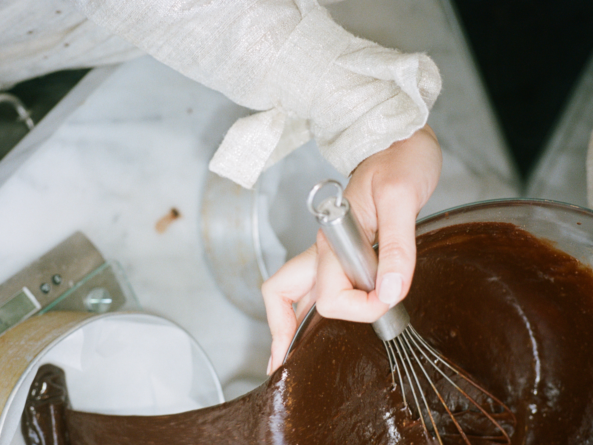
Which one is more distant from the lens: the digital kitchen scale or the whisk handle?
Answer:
The digital kitchen scale
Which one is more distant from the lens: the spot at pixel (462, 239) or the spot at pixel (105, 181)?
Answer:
The spot at pixel (105, 181)
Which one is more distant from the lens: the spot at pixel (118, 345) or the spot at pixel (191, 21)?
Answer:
The spot at pixel (118, 345)
